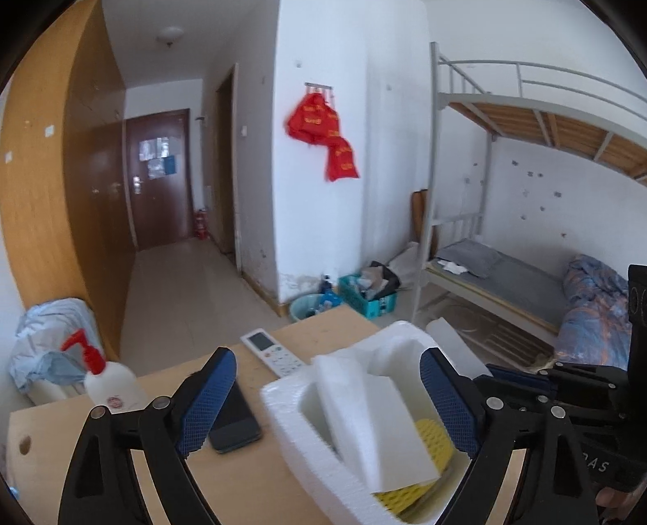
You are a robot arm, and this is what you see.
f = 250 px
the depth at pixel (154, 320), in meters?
1.674 m
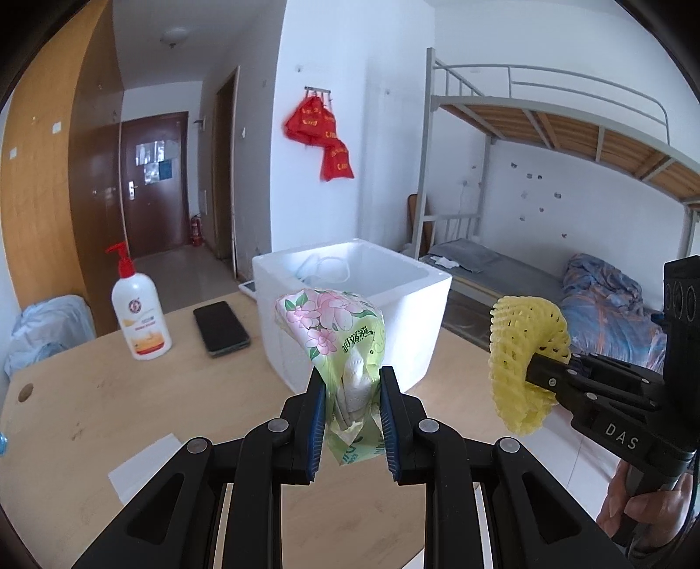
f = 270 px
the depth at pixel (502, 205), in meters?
1.909 m
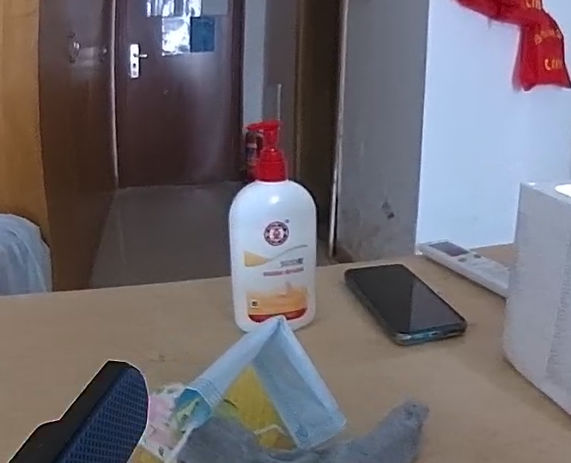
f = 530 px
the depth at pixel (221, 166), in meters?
4.268 m
